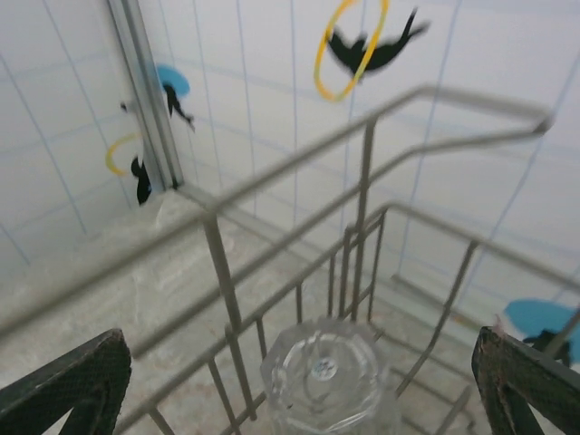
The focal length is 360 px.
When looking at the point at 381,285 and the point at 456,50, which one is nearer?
the point at 456,50

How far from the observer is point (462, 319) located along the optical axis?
1.227 ft

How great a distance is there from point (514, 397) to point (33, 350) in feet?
1.374

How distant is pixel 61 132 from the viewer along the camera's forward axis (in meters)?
0.469

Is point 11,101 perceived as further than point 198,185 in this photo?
No

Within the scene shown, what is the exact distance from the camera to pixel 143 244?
455 millimetres

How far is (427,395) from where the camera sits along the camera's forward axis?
0.987 feet

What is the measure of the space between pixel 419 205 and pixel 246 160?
23.9cm

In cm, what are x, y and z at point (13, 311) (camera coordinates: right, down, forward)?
(-31.0, 10.3, 38.7)

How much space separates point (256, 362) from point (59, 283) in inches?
10.47

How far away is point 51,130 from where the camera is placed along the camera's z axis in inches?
18.04

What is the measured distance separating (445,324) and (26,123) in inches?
21.51

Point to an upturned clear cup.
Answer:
(326,371)

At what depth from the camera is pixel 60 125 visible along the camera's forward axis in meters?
0.465

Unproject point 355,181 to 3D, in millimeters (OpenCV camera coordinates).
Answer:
(67, -39, 381)

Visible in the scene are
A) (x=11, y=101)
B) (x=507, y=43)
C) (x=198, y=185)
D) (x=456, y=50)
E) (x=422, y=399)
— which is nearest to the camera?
(x=507, y=43)

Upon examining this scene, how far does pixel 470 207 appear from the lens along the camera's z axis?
0.312m

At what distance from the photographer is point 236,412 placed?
0.971 feet
